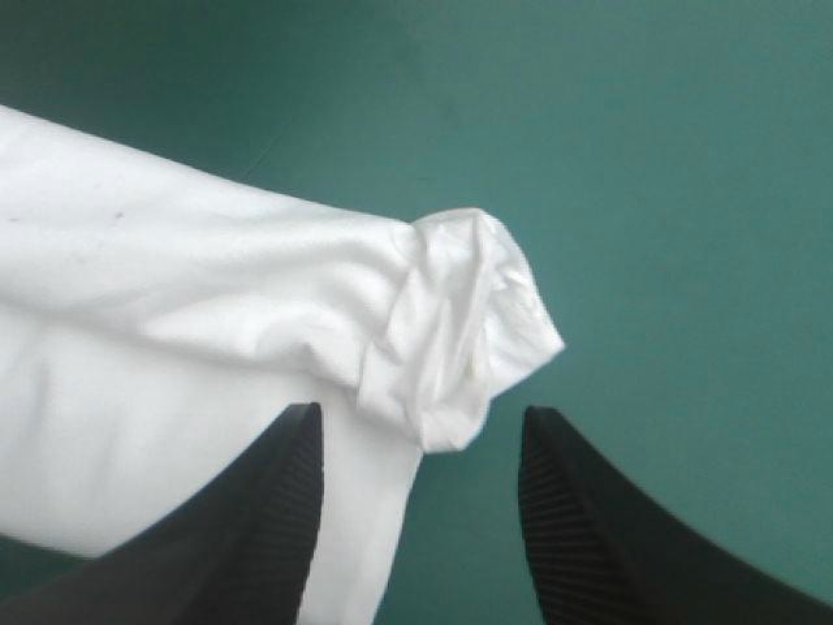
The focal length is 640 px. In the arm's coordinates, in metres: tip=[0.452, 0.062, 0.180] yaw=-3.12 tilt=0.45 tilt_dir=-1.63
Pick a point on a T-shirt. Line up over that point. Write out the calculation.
T-shirt: pixel (457, 337)
Where the gripper would land: (410, 414)
Gap right in the image ≈ 0.012 m
Gap up in the image ≈ 0.023 m
Image right, in the arm's axes = (cos(yaw), sin(yaw)) = (cos(-3.12), sin(-3.12)) = (-1.000, -0.022)
Image up, in the arm's axes = (-sin(yaw), cos(yaw)) = (0.022, -1.000)
Move = gap right × image right + gap up × image up = 0.012 × (-1.000, -0.022) + 0.023 × (0.022, -1.000) = (-0.011, -0.023) m
Target = tip + move = (0.452, 0.062) + (-0.011, -0.023) = (0.441, 0.039) m
Length of the move = √((-0.011)² + (-0.023)²) = 0.025 m
Lined up already (within 0.02 m)? 0.025 ≥ 0.02, so no
